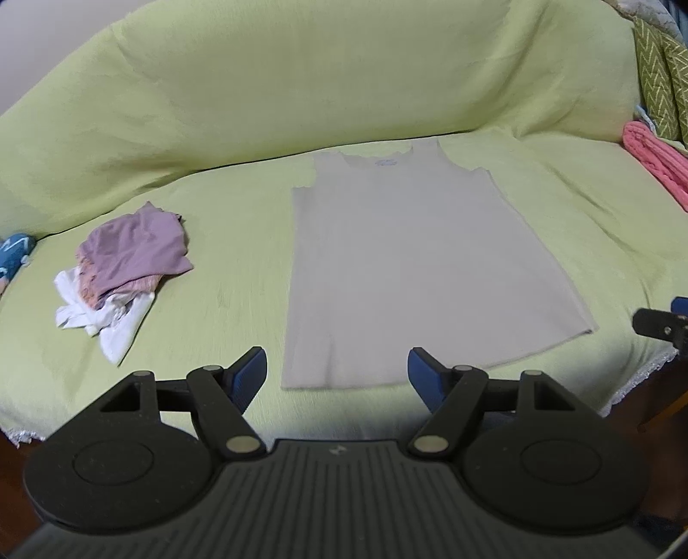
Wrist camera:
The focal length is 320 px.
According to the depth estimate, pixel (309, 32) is 49.8cm from the camera.
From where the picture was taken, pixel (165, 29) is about 44.7cm away.
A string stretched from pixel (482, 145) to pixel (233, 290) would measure 61.5cm.
